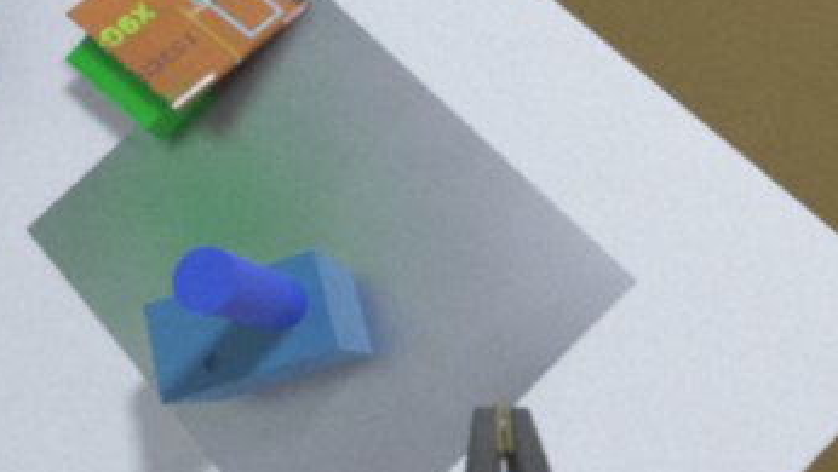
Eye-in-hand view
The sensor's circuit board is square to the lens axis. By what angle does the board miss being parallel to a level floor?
17°.
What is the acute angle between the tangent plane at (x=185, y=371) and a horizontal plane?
0°.
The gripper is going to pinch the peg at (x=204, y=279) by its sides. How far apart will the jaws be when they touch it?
0.024 m.
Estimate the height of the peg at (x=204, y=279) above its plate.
0.066 m.
